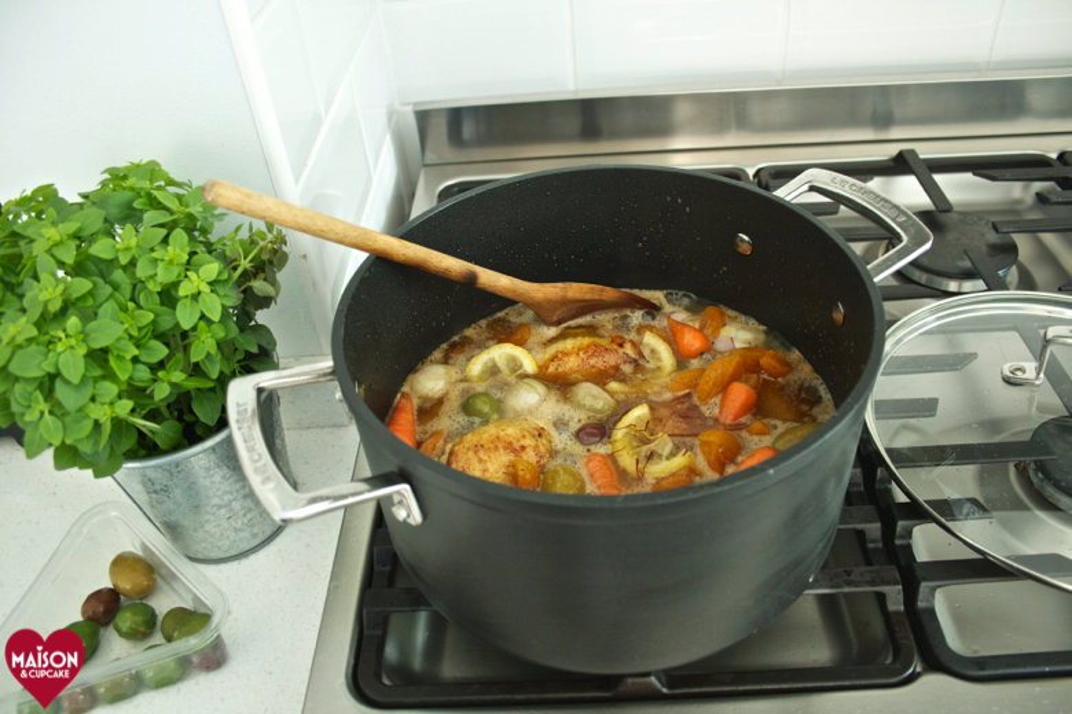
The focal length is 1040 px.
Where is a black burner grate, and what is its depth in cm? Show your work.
Position in the image: (646, 685)
Edges: (353, 669), (906, 619)
Span in the image = √((906 − 353)² + (669 − 619)²) = 555 px
True span ≈ 27.9 cm
Depth = focal length × true span ÷ span in the image = 1040 × 27.9 ÷ 555 = 52.3 cm
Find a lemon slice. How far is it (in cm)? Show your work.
Position in the image: (645, 446)
Edges: (617, 423), (674, 471)
Span in the image = √((674 − 617)² + (471 − 423)²) = 75 px
True span ≈ 4.2 cm
Depth = focal length × true span ÷ span in the image = 1040 × 4.2 ÷ 75 = 58.2 cm
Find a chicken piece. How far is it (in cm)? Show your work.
Position in the image: (500, 449)
Edges: (445, 460), (550, 440)
Span in the image = √((550 − 445)² + (460 − 440)²) = 107 px
True span ≈ 5.8 cm
Depth = focal length × true span ÷ span in the image = 1040 × 5.8 ÷ 107 = 56.4 cm
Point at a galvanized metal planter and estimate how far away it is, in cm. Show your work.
Position in the image: (206, 494)
Edges: (144, 514), (289, 468)
Span in the image = √((289 − 144)² + (514 − 468)²) = 152 px
True span ≈ 8.2 cm
Depth = focal length × true span ÷ span in the image = 1040 × 8.2 ÷ 152 = 56.1 cm
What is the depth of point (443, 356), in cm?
67.3
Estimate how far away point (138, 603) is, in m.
0.556
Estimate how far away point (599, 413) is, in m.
0.622
